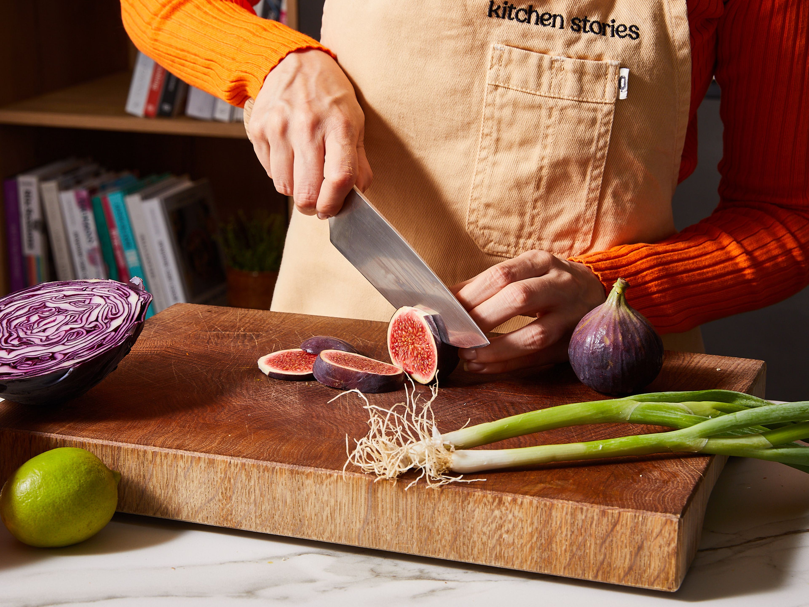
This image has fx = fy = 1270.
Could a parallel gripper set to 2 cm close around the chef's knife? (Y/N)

N.

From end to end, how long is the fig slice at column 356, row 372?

6.3 cm.

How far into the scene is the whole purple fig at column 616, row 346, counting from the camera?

84.6 cm.

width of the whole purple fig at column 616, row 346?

6.4 cm.

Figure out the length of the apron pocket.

14.9 cm.

